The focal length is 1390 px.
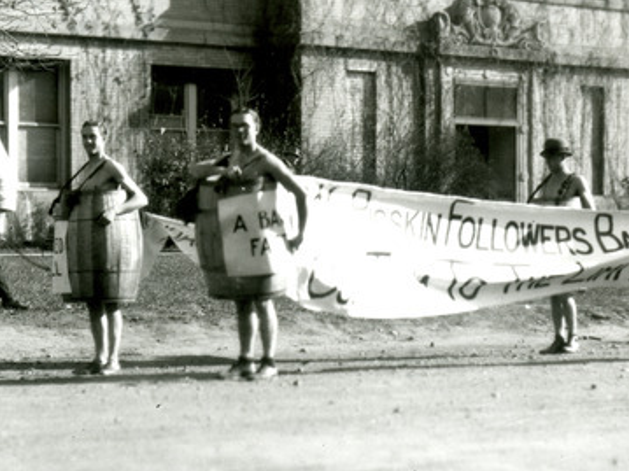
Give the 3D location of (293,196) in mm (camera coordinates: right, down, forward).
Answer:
(-164, -299, 10777)

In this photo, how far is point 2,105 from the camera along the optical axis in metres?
24.9

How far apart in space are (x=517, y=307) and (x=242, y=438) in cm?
876

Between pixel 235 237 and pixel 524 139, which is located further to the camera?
pixel 524 139

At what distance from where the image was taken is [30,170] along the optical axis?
25.1 m

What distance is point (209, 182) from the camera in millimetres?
10389

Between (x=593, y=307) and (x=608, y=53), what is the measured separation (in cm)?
1297

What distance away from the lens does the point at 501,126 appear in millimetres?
28843

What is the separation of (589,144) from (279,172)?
18.5 metres

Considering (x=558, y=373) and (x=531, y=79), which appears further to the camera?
(x=531, y=79)

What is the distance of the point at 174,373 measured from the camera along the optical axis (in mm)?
10814

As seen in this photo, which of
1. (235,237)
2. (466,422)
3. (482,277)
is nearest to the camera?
(466,422)

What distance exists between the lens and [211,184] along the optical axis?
10.4m

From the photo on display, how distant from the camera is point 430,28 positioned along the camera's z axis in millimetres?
28082

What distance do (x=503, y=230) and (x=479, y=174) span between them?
14.5m

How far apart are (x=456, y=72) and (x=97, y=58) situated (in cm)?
739

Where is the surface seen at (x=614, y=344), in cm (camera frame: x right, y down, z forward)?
(297, 108, 1403)

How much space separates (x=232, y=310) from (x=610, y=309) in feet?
15.4

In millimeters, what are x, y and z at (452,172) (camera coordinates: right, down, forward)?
(2630, -1204, 26698)

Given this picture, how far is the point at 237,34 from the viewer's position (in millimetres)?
26705

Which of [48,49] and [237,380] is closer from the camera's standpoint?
[237,380]

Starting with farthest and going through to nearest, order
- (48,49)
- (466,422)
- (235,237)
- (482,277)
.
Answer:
(48,49) → (482,277) → (235,237) → (466,422)

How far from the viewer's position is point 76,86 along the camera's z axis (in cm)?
2499
